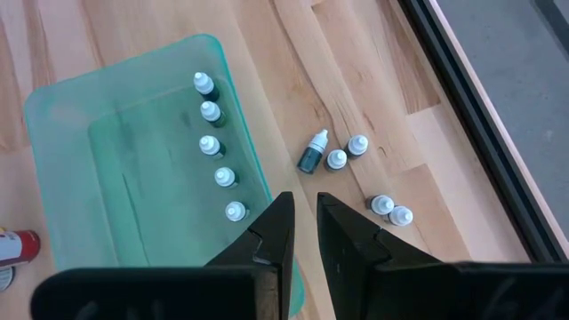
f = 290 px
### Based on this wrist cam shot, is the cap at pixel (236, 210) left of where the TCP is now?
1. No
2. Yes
2. Yes

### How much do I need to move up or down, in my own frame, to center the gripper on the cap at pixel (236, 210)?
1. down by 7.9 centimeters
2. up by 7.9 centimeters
1. down by 7.9 centimeters

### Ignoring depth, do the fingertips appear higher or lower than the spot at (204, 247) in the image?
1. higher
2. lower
1. higher

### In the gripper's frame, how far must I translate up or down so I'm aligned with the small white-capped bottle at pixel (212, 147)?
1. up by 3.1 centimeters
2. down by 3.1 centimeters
2. down by 3.1 centimeters

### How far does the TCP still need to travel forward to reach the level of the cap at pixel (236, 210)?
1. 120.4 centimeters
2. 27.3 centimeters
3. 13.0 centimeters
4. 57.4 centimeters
3. 13.0 centimeters

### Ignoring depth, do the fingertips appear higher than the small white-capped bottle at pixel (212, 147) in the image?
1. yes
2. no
2. no

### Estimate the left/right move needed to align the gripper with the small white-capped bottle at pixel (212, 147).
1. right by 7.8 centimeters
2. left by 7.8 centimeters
2. left by 7.8 centimeters

